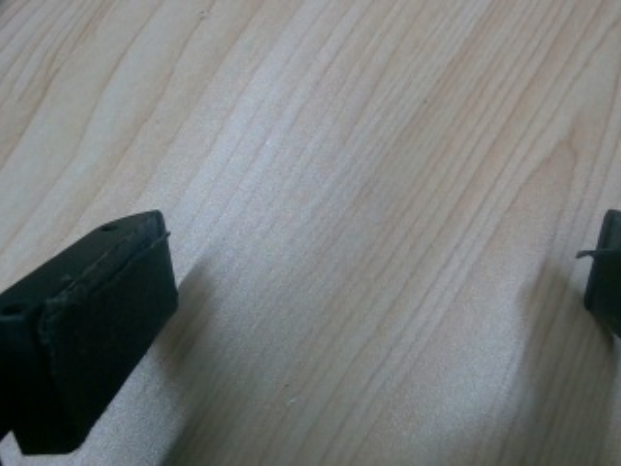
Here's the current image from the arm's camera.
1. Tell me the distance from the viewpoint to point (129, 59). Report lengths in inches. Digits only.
5.1
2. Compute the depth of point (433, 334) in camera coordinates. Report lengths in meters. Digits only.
0.091
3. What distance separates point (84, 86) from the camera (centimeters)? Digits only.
12.6
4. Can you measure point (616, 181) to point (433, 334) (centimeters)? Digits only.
6.3
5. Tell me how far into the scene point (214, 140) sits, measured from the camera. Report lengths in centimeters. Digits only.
11.5
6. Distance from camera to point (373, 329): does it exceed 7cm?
Yes.
